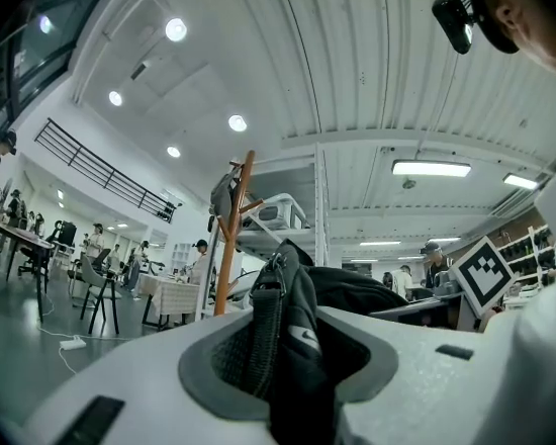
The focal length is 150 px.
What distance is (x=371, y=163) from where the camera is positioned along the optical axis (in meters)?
1.97

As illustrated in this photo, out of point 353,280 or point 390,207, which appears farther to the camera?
point 390,207

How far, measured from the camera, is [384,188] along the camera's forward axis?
7.870ft

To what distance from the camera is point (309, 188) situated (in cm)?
106.7

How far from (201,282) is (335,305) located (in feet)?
2.46

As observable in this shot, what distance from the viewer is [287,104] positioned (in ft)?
4.68

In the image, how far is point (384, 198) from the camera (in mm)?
2657

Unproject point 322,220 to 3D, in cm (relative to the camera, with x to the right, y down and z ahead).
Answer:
(19.7, -0.8, 65.3)

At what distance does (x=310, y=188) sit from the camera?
106.6cm

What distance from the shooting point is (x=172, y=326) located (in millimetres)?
1777

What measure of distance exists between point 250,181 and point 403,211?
11.435ft

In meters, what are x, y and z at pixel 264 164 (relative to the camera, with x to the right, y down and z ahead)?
(-0.088, -0.374, 0.954)

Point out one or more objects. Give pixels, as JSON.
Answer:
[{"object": "black fabric", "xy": [296, 323]}]

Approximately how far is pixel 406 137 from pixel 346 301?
2091 millimetres

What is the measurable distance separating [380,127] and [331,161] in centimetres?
81.1

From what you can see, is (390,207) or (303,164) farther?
(390,207)

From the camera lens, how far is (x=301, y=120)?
1.58 metres

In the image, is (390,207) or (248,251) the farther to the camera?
(390,207)
